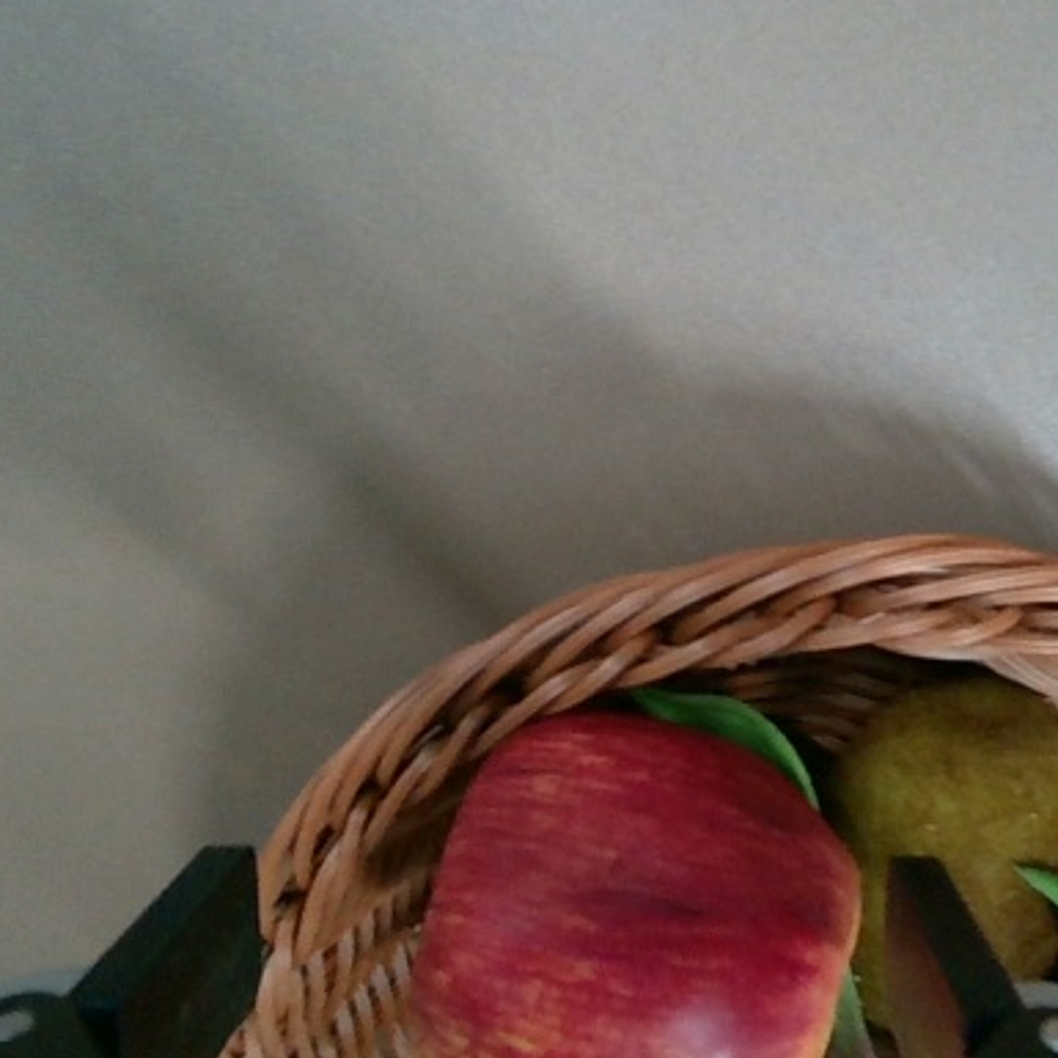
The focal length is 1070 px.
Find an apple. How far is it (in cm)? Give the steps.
Position in the image: (641, 916)
Opposite edges: (428, 910), (832, 1003)
Size in the image = sqrt((832 - 428)^2 + (1003 - 910)^2) = 415 px
True size: about 6.6 cm
Depth = focal length * true size / size in the image = 1070 * 6.6 / 415 = 17.0 cm
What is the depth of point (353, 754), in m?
0.173
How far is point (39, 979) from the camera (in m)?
0.261
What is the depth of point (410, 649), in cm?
23.9
